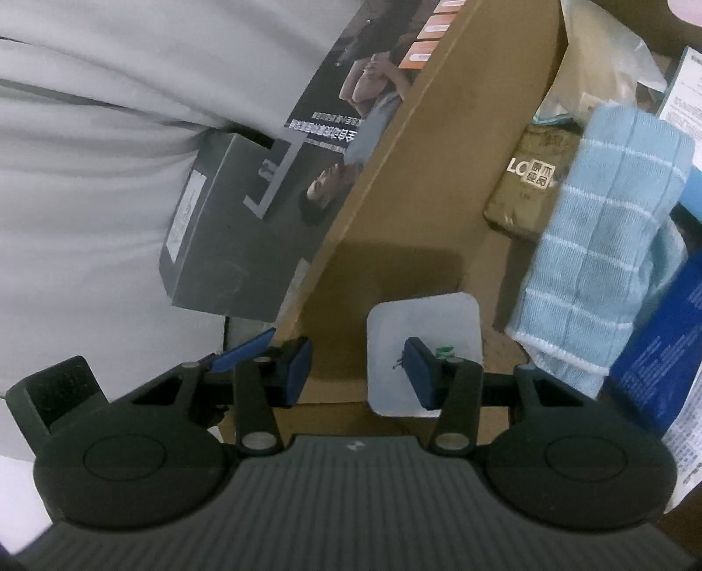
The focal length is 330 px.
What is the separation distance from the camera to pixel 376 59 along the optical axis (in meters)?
0.44

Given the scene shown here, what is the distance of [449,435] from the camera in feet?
0.19

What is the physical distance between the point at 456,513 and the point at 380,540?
0.042ft

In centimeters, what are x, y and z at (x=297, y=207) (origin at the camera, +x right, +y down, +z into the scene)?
(-8.5, -8.5, 47.1)

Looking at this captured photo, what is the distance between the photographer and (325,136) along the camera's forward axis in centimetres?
47.1

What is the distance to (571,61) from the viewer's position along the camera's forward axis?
0.496 feet

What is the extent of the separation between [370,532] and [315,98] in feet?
1.98

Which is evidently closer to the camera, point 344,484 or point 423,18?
point 344,484

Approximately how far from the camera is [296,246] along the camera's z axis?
0.45 m

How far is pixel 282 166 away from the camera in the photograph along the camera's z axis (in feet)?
1.77

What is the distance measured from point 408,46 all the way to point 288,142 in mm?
271

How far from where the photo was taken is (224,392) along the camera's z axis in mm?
80

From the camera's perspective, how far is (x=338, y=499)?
1.66 inches

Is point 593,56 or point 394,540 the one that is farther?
point 593,56

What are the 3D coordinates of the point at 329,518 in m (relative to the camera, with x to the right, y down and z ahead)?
(-0.004, 0.039, 0.038)

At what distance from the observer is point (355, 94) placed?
17.71 inches

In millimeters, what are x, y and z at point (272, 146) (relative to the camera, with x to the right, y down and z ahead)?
(-160, -229, 587)

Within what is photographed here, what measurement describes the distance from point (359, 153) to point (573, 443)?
406 mm

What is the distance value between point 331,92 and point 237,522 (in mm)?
569

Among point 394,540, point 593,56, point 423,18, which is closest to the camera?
point 394,540

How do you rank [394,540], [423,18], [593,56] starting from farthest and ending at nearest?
1. [423,18]
2. [593,56]
3. [394,540]

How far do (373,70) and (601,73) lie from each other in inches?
14.56

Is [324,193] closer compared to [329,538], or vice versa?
[329,538]
